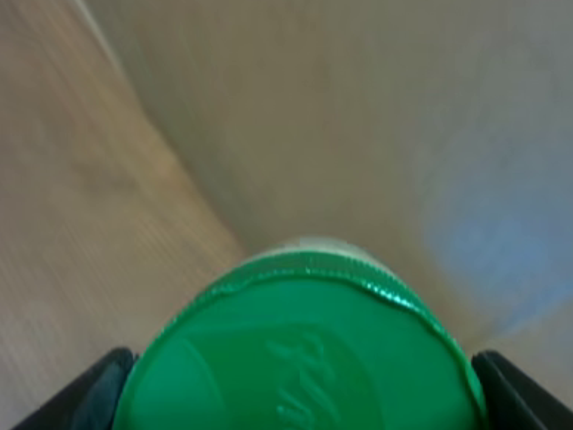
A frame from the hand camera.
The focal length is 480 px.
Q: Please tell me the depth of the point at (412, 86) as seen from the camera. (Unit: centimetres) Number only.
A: 25.9
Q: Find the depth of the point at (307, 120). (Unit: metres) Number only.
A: 0.325
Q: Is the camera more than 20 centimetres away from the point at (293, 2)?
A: Yes
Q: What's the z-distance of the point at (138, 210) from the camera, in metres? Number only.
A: 0.349
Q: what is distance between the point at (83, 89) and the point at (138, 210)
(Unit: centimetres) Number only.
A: 12.8
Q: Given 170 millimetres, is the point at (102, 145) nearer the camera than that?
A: No
